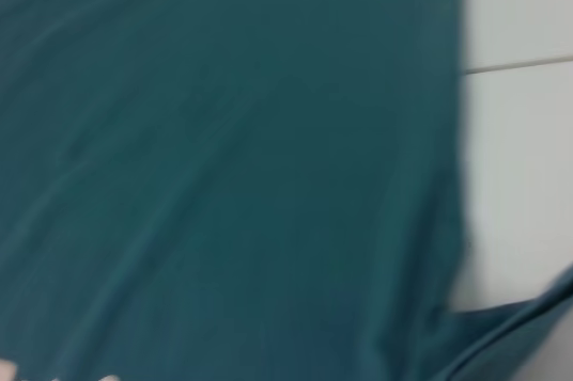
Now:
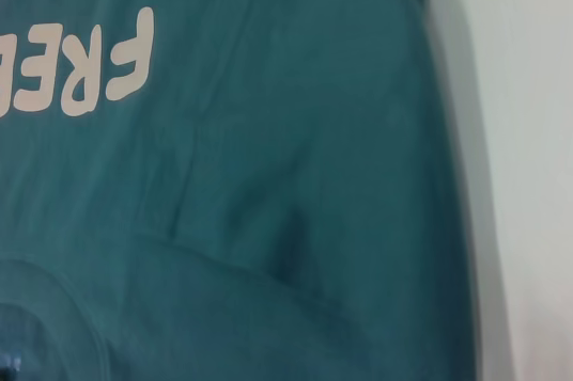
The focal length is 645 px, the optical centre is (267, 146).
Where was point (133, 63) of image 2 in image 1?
out of view
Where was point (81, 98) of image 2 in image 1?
out of view
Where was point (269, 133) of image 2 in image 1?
out of view
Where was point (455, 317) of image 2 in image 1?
out of view
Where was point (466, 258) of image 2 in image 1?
out of view
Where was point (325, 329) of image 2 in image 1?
out of view
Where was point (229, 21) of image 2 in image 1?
out of view
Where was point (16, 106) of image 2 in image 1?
out of view
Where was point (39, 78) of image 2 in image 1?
out of view
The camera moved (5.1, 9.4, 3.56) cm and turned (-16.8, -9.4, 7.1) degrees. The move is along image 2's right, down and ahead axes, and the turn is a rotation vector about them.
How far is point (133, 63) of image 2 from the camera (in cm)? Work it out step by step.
Match in image 1: out of view, so can't triangulate
Depth by eye ~ 34.4 cm
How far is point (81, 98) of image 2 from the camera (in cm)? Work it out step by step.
Match in image 1: out of view, so can't triangulate
Depth by eye ~ 36.1 cm
